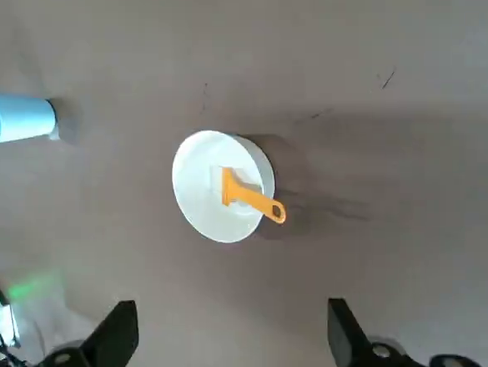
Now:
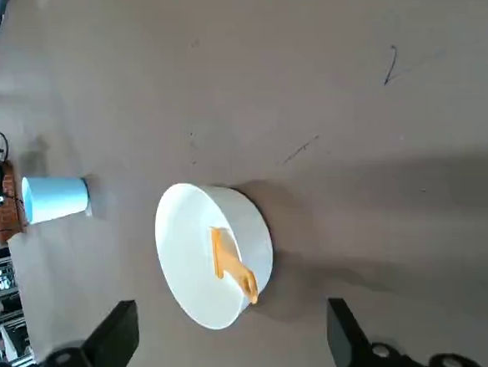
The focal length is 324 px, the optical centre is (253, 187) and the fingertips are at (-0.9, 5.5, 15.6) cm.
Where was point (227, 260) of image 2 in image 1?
[242, 192]
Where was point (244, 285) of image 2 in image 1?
[272, 212]
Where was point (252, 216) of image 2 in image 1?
[265, 161]
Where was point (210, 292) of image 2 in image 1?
[218, 215]
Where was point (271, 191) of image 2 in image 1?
[281, 144]
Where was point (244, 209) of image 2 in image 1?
[261, 156]
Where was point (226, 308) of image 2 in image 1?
[234, 228]
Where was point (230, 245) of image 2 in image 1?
[240, 181]
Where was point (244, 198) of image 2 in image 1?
[257, 147]
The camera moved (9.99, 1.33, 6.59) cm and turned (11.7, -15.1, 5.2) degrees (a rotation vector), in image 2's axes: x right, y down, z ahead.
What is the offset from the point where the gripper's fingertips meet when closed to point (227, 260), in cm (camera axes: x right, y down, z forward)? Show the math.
In image 1: (242, 192)
Lens distortion: small
With the camera's turn undone = (242, 192) rotated by (-11.7, 15.1, -5.2) degrees = (333, 258)
Shift in x = 333 - 227 = 106 px
Pixels from centre = 333 - 253 = 80 px
Depth = (focal length * move right - pixels from centre * move ahead) / shift = (324 * 9.99 - 80 * 6.59) / 106 = (3236.76 - 527.2) / 106 = 2709.56 / 106 = 25.6 cm
Right of the camera = (x - centre x) * depth / focal length = (227 - 253) * 25.6 / 324 = -2.1 cm
Down from the camera = (y - centre y) * depth / focal length = (260 - 187) * 25.6 / 324 = 5.8 cm
Offset = (right, down, depth) - fingertips = (-2.1, 5.8, 25.6) - (-0.9, 5.5, 15.6) = (-1.2, 0.3, 10.0) cm
Between the fingers? no
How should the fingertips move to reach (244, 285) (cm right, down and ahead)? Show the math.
In image 1: (272, 212)
Lens distortion: small
With the camera's turn undone = (272, 212) rotated by (-11.7, 15.1, -5.2) degrees = (370, 278)
Shift in x = 370 - 244 = 126 px
Pixels from centre = 370 - 253 = 117 px
Depth = (focal length * move right - pixels from centre * move ahead) / shift = (324 * 9.99 - 117 * 6.59) / 126 = (3236.76 - 771.03) / 126 = 2465.73 / 126 = 19.6 cm
Right of the camera = (x - centre x) * depth / focal length = (244 - 253) * 19.6 / 324 = -0.5 cm
Down from the camera = (y - centre y) * depth / focal length = (285 - 187) * 19.6 / 324 = 5.9 cm
Offset = (right, down, depth) - fingertips = (-0.5, 5.9, 19.6) - (-0.9, 5.5, 15.6) = (0.4, 0.4, 4.0) cm
Between the fingers? no
